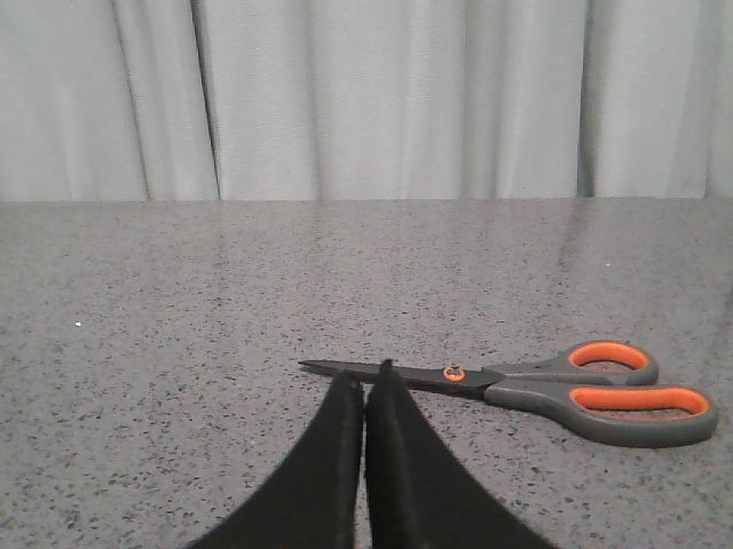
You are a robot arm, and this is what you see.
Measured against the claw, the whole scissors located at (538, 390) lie right.
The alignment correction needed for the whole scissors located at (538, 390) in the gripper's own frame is 8.5 centimeters right and 8.6 centimeters down.
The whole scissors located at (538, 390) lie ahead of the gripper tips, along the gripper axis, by 13.4 centimeters.
